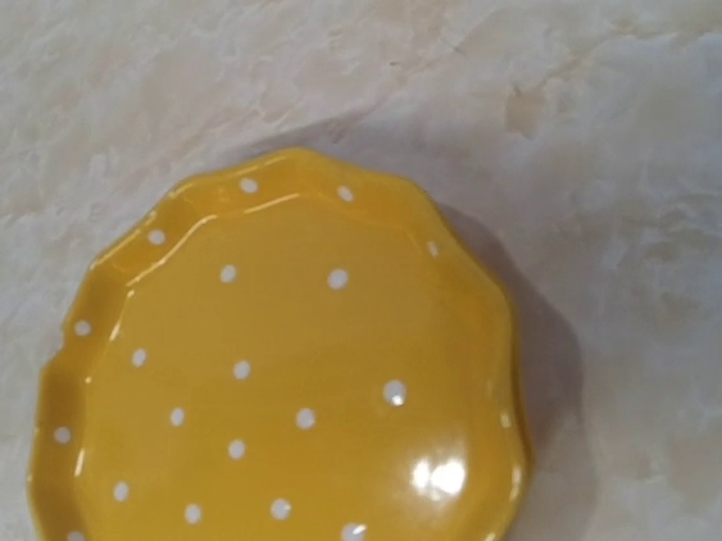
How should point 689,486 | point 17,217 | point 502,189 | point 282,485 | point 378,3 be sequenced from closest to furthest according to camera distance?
point 689,486
point 282,485
point 502,189
point 378,3
point 17,217

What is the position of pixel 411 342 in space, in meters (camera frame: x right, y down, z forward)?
(0.016, 0.023, 0.205)

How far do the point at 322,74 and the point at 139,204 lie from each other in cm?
10.9

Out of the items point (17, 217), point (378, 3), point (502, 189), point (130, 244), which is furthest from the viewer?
point (17, 217)

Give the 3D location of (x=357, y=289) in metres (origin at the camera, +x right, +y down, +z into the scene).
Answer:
(-0.001, 0.006, 0.220)

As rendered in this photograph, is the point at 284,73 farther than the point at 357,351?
Yes

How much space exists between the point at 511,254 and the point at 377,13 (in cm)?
13.0

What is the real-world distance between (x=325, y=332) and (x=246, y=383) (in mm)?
34

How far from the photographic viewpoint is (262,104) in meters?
0.292

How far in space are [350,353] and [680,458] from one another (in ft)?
0.359

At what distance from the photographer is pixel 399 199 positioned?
21.0cm

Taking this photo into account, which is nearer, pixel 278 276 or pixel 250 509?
pixel 250 509

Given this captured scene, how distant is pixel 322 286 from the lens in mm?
226

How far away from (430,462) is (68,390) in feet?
0.507

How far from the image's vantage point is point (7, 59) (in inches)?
15.83

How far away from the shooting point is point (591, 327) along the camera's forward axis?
0.208 m

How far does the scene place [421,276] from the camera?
0.210 meters

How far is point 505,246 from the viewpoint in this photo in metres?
0.228

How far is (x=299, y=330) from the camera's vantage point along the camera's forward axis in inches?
8.82

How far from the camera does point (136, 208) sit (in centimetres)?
30.6

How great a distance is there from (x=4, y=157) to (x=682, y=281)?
0.372 meters

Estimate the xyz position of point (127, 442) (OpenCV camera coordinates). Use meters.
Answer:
(-0.090, 0.067, 0.239)

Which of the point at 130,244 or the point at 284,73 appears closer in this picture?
the point at 130,244
